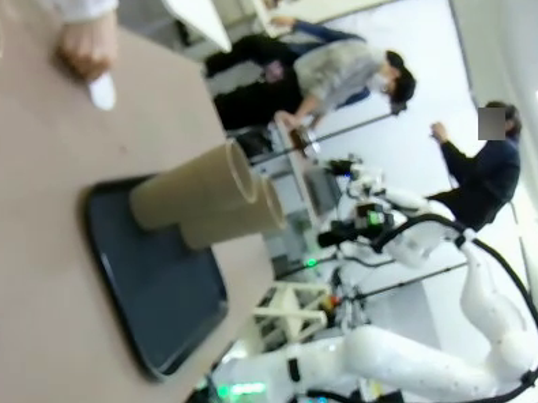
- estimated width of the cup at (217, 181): 7 cm.
